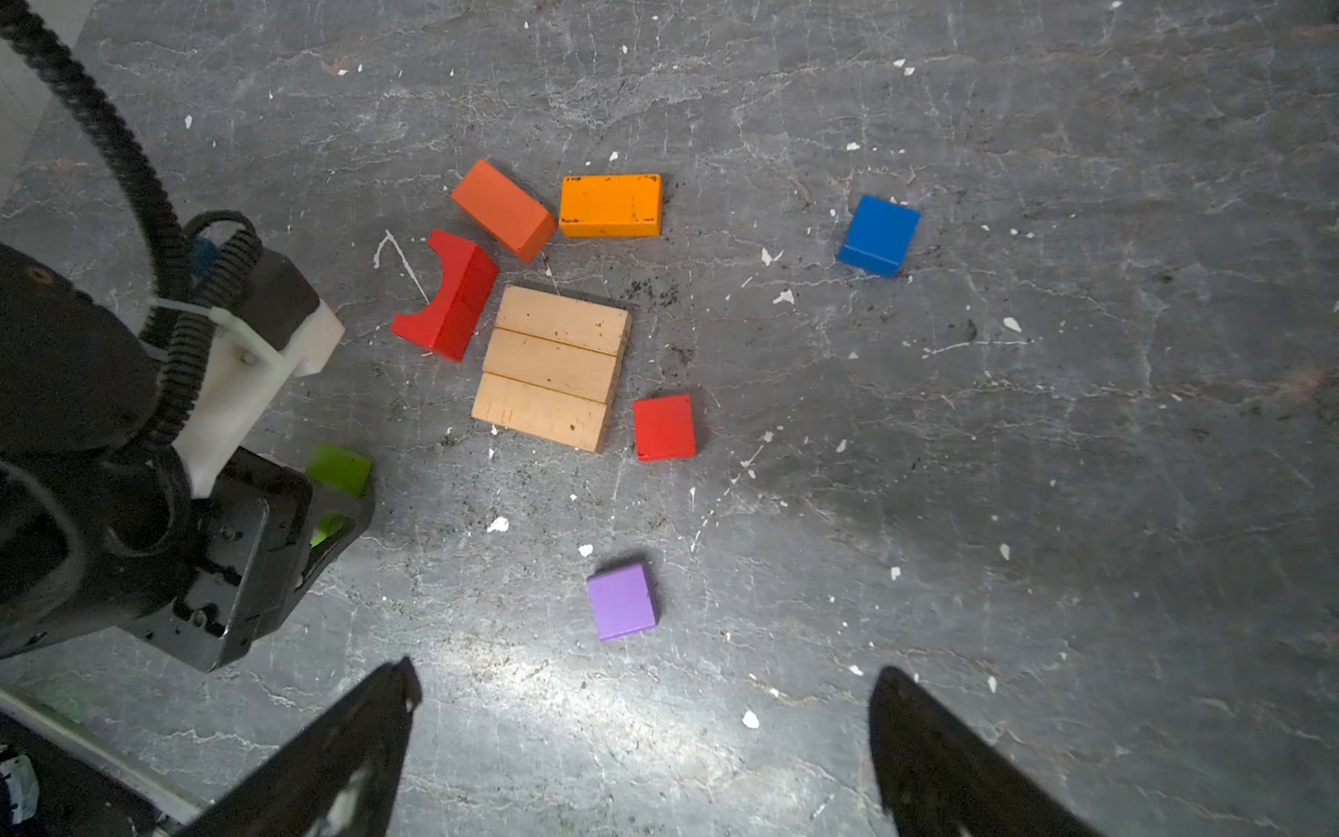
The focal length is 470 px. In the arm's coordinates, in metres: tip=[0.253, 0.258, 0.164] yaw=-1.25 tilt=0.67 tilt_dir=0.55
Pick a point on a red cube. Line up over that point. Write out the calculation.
Red cube: pixel (662, 416)
Where the gripper would land: (688, 581)
Gap right in the picture ≈ -0.011 m
Gap up in the picture ≈ 0.078 m
Picture right, in the arm's axes = (cos(yaw), sin(yaw)) = (cos(-1.25), sin(-1.25)) = (0.315, -0.949)
Picture up, in the arm's axes = (-sin(yaw), cos(yaw)) = (0.949, 0.315)
Move = gap right · picture right + gap up · picture up = -0.011 · (0.315, -0.949) + 0.078 · (0.949, 0.315) = (0.071, 0.035) m
Goal = tip + move = (0.253, 0.258) + (0.071, 0.035) = (0.324, 0.293) m
Distance to move = √(0.071² + 0.035²) = 0.079 m
Lined up before the move (within 0.02 m)? 0.079 ≥ 0.02, so no
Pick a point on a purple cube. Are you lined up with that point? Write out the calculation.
Purple cube: pixel (621, 594)
Where the gripper would land: (688, 581)
Gap right in the picture ≈ -0.032 m
Gap up in the picture ≈ -0.004 m
Picture right, in the arm's axes = (cos(yaw), sin(yaw)) = (cos(-1.25), sin(-1.25)) = (0.315, -0.949)
Picture up, in the arm's axes = (-sin(yaw), cos(yaw)) = (0.949, 0.315)
Move = gap right · picture right + gap up · picture up = -0.032 · (0.315, -0.949) + (-0.004) · (0.949, 0.315) = (-0.014, 0.029) m
Goal = tip + move = (0.253, 0.258) + (-0.014, 0.029) = (0.239, 0.287) m
Distance to move = √((-0.014)² + 0.029²) = 0.032 m
Lined up (within 0.02 m)? 0.032 ≥ 0.02, so no
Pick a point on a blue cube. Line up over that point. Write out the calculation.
Blue cube: pixel (881, 231)
Where the gripper would land: (688, 581)
Gap right in the picture ≈ 0.103 m
Gap up in the picture ≈ 0.165 m
Picture right, in the arm's axes = (cos(yaw), sin(yaw)) = (cos(-1.25), sin(-1.25)) = (0.315, -0.949)
Picture up, in the arm's axes = (-sin(yaw), cos(yaw)) = (0.949, 0.315)
Move = gap right · picture right + gap up · picture up = 0.103 · (0.315, -0.949) + 0.165 · (0.949, 0.315) = (0.189, -0.046) m
Goal = tip + move = (0.253, 0.258) + (0.189, -0.046) = (0.442, 0.212) m
Distance to move = √(0.189² + (-0.046)²) = 0.195 m
Lined up before the move (within 0.02 m)? 0.195 ≥ 0.02, so no
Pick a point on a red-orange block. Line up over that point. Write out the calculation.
Red-orange block: pixel (509, 213)
Where the gripper would land: (688, 581)
Gap right in the picture ≈ -0.099 m
Gap up in the picture ≈ 0.194 m
Picture right, in the arm's axes = (cos(yaw), sin(yaw)) = (cos(-1.25), sin(-1.25)) = (0.315, -0.949)
Picture up, in the arm's axes = (-sin(yaw), cos(yaw)) = (0.949, 0.315)
Move = gap right · picture right + gap up · picture up = -0.099 · (0.315, -0.949) + 0.194 · (0.949, 0.315) = (0.153, 0.155) m
Goal = tip + move = (0.253, 0.258) + (0.153, 0.155) = (0.406, 0.413) m
Distance to move = √(0.153² + 0.155²) = 0.218 m
Lined up before the move (within 0.02 m)? 0.218 ≥ 0.02, so no
